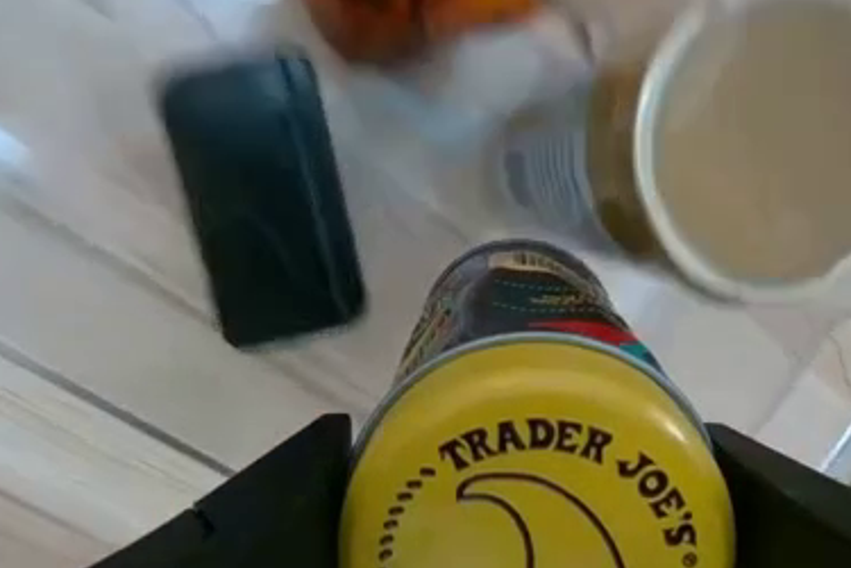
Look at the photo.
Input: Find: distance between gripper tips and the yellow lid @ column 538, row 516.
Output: My estimate: 2.6 cm.
